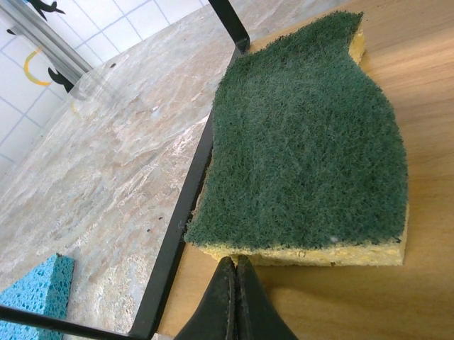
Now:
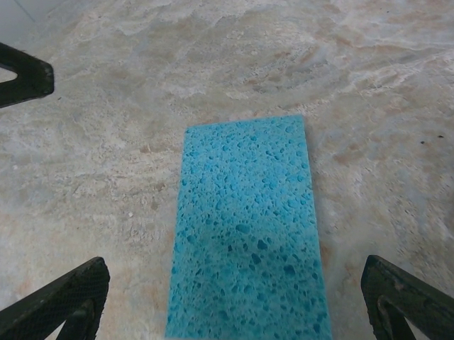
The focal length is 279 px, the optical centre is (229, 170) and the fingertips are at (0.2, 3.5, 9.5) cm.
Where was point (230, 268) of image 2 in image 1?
out of view
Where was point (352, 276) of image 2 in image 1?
out of view
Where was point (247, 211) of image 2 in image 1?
out of view
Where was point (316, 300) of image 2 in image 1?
out of view
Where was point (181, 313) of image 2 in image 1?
out of view
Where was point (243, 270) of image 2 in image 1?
out of view
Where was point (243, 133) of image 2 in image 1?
[14, 293]
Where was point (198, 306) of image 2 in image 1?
out of view
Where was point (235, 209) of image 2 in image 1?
out of view
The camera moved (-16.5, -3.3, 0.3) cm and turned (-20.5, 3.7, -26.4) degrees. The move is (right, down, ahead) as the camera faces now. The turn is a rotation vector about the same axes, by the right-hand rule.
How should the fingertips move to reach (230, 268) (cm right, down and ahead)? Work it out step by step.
Same point in image 1: out of view, so can't triangulate
Estimated depth ≈ 13.4 cm
Right of the camera = (x - centre x) * depth / focal length = (230 - 229) * 13.4 / 279 = 0.0 cm
Down from the camera = (y - centre y) * depth / focal length = (268 - 170) * 13.4 / 279 = 4.7 cm
Offset = (right, down, depth) - fingertips = (0.0, 4.7, 13.4) - (0.2, 3.5, 9.5) = (-0.2, 1.2, 3.9) cm
Is that point where the fingertips would close? no
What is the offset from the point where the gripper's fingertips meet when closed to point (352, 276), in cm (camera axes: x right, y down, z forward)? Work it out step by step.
Same point in image 1: out of view, so can't triangulate
Estimated depth ≈ 13.3 cm
Right of the camera = (x - centre x) * depth / focal length = (352 - 229) * 13.3 / 279 = 5.9 cm
Down from the camera = (y - centre y) * depth / focal length = (276 - 170) * 13.3 / 279 = 5.1 cm
Offset = (right, down, depth) - fingertips = (5.9, 5.1, 13.3) - (0.2, 3.5, 9.5) = (5.7, 1.6, 3.8) cm
Is that point where the fingertips would close? no
